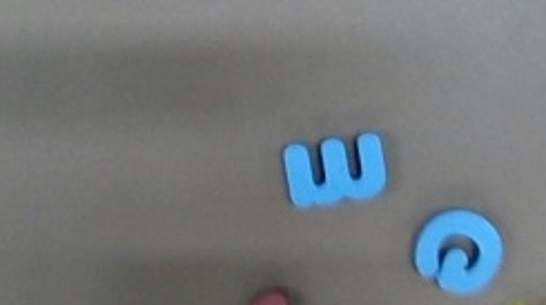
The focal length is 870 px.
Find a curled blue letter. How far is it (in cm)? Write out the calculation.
Position in the image: (460, 272)
Endpoints: (420, 232), (498, 271)
Apparent span = sqrt((498 - 420)**2 + (271 - 232)**2) = 87 px
Actual span ~ 3.3 cm
Distance = focal length * actual span / apparent span = 870 * 3.3 / 87 = 33.0 cm
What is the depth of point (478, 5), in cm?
31.1
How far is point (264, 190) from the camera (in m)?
0.327
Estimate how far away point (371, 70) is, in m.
0.317
